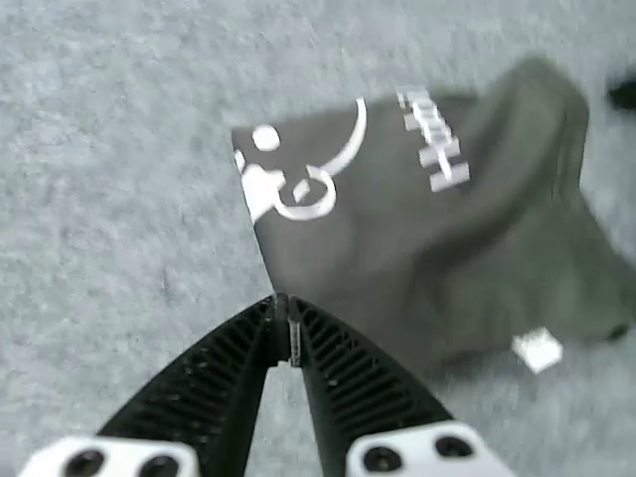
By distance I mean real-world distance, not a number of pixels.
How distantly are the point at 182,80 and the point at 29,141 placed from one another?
82 mm

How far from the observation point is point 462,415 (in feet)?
0.701

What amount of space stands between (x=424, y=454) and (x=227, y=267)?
0.525 feet

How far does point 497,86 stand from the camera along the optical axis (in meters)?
0.246

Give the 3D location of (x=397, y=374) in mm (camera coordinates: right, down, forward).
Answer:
(19, 30, 95)

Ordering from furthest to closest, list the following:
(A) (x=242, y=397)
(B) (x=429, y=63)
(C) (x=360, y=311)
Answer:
1. (B) (x=429, y=63)
2. (C) (x=360, y=311)
3. (A) (x=242, y=397)

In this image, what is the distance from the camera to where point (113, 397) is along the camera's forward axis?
20.4 cm

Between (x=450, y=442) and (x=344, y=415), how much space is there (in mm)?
19

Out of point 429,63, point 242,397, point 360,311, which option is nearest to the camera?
point 242,397

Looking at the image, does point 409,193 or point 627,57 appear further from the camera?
point 627,57

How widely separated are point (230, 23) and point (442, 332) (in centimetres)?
19.6

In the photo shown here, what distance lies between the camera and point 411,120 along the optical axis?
0.742ft

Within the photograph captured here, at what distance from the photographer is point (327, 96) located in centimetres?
24.5

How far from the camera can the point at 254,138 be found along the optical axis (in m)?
0.214

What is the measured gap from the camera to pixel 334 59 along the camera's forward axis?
0.250 meters

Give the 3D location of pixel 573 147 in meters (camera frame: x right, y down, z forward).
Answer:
(0.143, -0.045, 0.241)

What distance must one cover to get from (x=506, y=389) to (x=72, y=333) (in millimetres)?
205

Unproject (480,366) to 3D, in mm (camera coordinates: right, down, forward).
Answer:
(85, 64, 219)

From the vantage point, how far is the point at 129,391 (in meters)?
0.206

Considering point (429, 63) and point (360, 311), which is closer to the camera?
point (360, 311)

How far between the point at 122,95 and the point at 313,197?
11.9cm

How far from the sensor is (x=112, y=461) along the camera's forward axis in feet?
0.230

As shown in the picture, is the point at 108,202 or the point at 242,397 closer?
the point at 242,397
